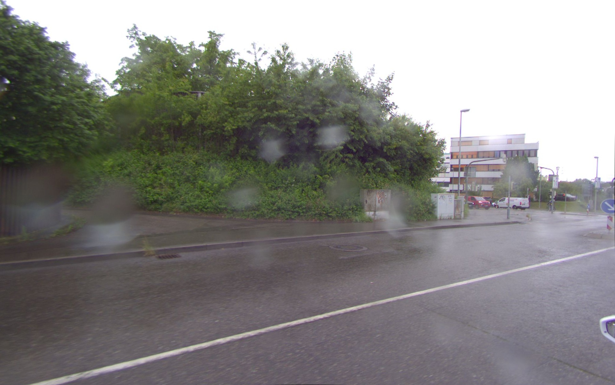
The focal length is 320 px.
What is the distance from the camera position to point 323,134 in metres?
16.5

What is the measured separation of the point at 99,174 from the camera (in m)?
14.2

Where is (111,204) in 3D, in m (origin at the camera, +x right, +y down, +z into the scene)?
(-8.81, 0.41, 13.98)

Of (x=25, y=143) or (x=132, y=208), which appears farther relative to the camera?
(x=132, y=208)

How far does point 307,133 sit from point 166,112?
755 cm

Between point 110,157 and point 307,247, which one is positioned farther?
point 110,157

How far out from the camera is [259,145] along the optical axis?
58.5 ft

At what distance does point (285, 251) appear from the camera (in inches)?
570

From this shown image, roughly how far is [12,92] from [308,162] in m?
11.4

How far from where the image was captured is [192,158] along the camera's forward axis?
51.3 ft

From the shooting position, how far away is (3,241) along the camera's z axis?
7.06 m

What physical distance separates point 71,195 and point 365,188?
1379 centimetres

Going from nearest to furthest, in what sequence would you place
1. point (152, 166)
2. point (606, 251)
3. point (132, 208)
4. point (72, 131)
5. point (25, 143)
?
point (25, 143), point (72, 131), point (606, 251), point (132, 208), point (152, 166)

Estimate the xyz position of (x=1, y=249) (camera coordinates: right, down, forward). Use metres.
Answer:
(-7.48, 1.26, 7.64)

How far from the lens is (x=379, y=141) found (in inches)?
799

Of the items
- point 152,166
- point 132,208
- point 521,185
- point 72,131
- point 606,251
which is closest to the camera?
point 72,131

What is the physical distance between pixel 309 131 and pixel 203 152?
5.53 metres

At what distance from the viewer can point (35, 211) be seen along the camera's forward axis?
8.52m

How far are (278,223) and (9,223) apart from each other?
29.1ft

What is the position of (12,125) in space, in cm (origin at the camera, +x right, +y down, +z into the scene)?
(-723, -160, 766)

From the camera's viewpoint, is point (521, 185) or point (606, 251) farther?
point (521, 185)

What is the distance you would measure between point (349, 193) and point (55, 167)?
11.7 meters

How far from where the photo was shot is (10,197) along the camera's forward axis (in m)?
7.83
